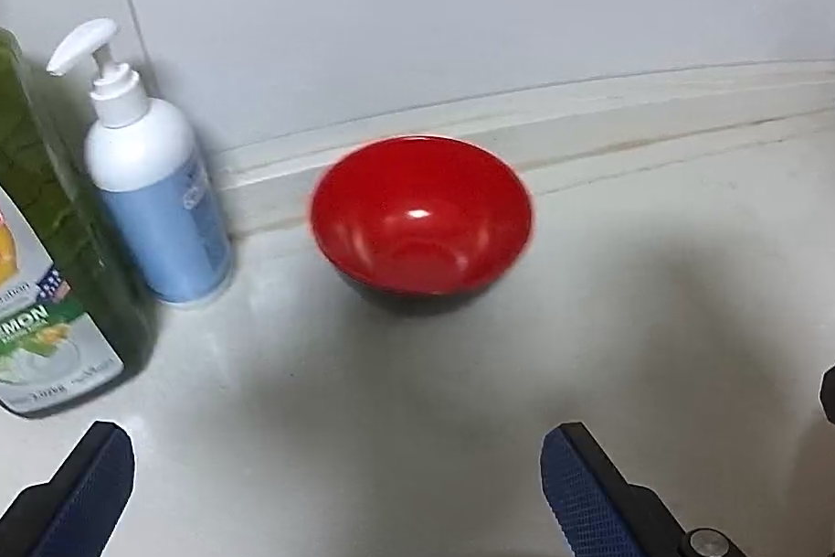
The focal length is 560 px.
(1) At which pixel can you see a red bowl, and how far away, in cm?
Solution: (422, 217), 34.6 centimeters
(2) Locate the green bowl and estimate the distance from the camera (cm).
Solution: This image doesn't seem to have a green bowl in it.
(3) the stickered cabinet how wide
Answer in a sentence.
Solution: I don't see the stickered cabinet anywhere in the frame.
